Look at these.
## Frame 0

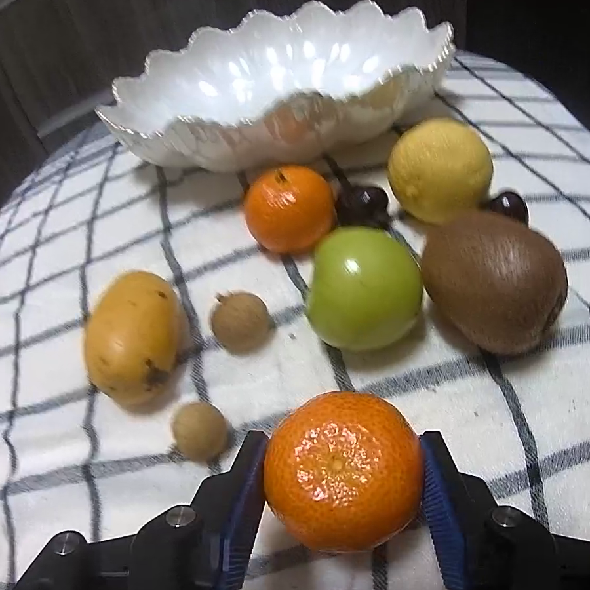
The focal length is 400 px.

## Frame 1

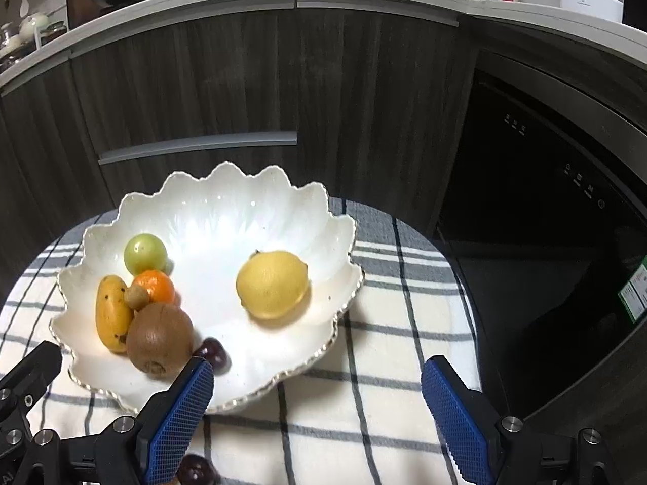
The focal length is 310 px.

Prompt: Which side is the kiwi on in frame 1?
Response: Left.

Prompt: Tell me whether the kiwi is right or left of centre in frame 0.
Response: Right.

